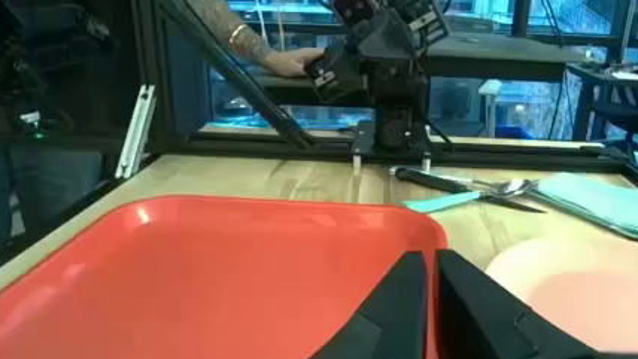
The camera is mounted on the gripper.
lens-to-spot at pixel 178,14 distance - 72.0 centimeters
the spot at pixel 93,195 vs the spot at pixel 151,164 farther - The spot at pixel 151,164
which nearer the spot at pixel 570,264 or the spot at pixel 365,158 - The spot at pixel 570,264
